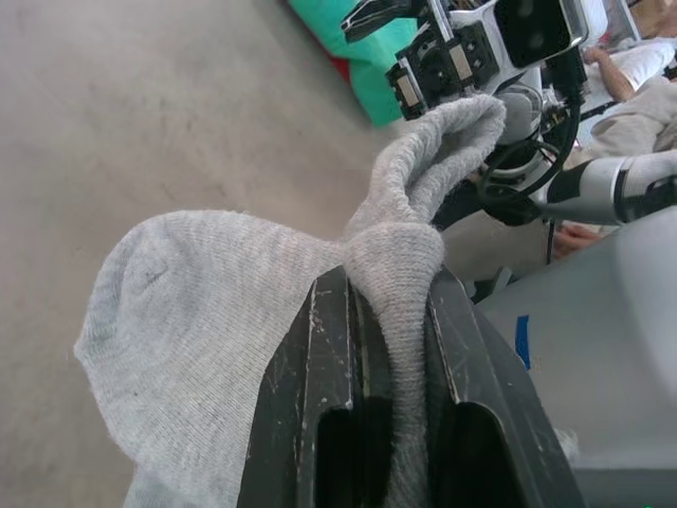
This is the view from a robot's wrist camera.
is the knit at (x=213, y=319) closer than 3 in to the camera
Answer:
No.
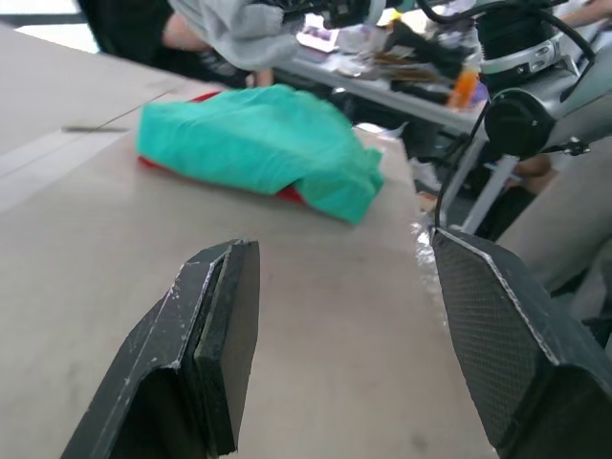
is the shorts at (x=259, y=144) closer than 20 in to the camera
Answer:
Yes.
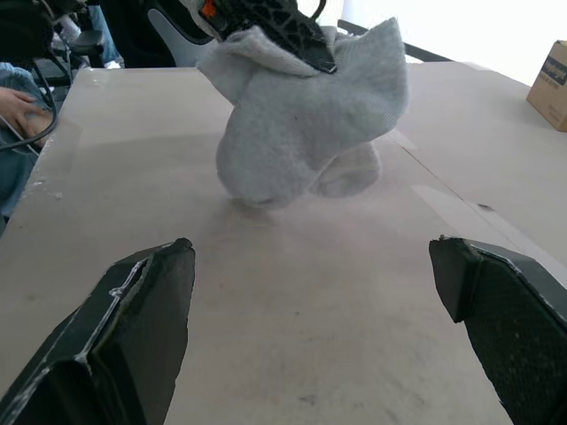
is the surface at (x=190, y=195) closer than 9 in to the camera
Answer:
No.
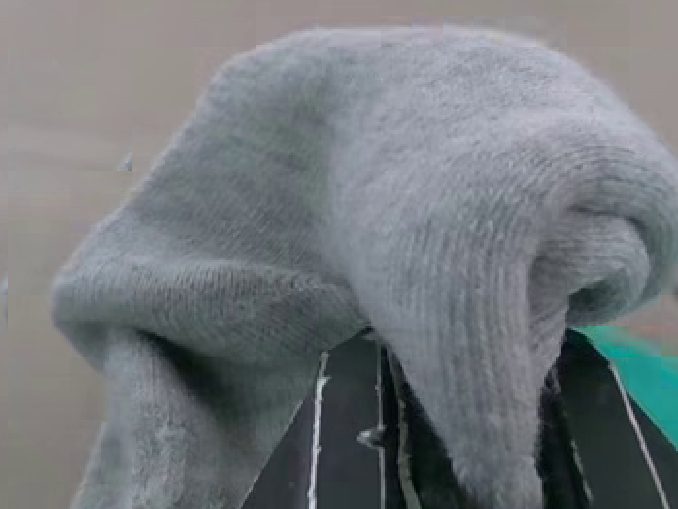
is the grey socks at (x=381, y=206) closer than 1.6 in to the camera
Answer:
No.
